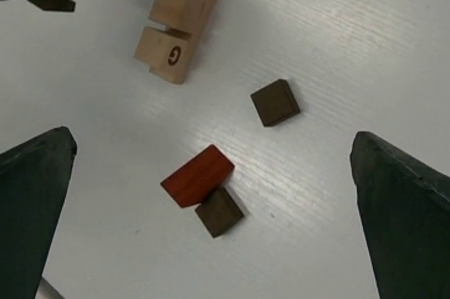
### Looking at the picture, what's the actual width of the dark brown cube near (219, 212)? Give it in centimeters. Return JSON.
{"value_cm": 3.1}

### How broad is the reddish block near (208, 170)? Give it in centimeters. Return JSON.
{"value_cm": 3.2}

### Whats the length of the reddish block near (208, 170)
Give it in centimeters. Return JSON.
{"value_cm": 5.6}

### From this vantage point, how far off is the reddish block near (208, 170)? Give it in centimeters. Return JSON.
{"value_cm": 41.2}

